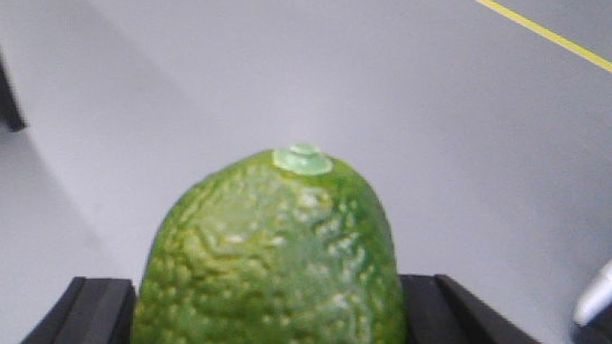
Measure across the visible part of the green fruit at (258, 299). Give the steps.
Real span ≈ 5.4 cm
Opposite edges: (139, 299), (401, 299)
Span in the image = 401 − 139 = 262 px
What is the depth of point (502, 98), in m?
1.923
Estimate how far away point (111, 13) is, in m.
2.078
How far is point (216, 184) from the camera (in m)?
0.120
